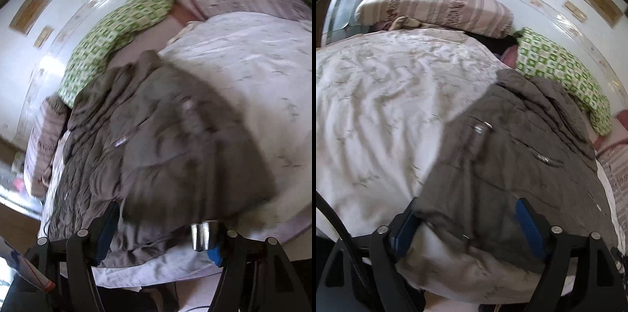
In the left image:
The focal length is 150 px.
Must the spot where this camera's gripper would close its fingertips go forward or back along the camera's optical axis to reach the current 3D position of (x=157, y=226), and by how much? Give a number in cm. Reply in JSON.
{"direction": "back", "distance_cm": 3.2}

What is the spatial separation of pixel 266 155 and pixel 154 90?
0.614 ft

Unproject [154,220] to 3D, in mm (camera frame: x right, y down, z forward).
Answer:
(-1, 46, 98)

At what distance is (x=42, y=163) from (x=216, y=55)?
109.7 centimetres

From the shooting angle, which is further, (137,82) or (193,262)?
(137,82)

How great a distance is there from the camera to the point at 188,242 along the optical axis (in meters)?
0.106

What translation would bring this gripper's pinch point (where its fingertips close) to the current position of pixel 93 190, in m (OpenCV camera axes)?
(-0.098, 0.009, 0.082)

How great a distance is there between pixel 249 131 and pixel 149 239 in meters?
0.124

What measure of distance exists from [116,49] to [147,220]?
0.706m

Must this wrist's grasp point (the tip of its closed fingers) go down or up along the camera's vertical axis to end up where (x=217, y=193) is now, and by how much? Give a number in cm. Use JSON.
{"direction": "up", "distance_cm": 2.1}

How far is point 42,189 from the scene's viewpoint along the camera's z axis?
34.62 inches

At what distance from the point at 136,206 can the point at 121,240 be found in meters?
0.037

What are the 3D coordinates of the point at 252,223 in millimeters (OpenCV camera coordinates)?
(73, 49, 84)

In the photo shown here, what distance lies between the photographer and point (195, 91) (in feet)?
0.509

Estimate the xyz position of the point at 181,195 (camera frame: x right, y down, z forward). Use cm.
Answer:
(1.7, 2.6, 9.5)

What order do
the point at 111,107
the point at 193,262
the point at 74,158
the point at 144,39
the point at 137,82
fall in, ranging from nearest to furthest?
the point at 193,262 < the point at 137,82 < the point at 111,107 < the point at 74,158 < the point at 144,39

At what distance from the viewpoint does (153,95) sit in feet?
0.720

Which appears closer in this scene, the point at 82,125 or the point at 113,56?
the point at 82,125

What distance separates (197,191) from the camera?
0.302 ft

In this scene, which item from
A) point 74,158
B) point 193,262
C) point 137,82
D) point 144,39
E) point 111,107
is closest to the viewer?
point 193,262

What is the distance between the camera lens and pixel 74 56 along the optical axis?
1.711 ft

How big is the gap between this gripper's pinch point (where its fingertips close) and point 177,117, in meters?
0.087

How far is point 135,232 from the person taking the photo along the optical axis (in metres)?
0.104

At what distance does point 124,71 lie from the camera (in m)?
0.340

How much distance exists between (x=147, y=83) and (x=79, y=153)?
292mm

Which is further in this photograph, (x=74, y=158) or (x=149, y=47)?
(x=149, y=47)

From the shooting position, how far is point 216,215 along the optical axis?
82 mm
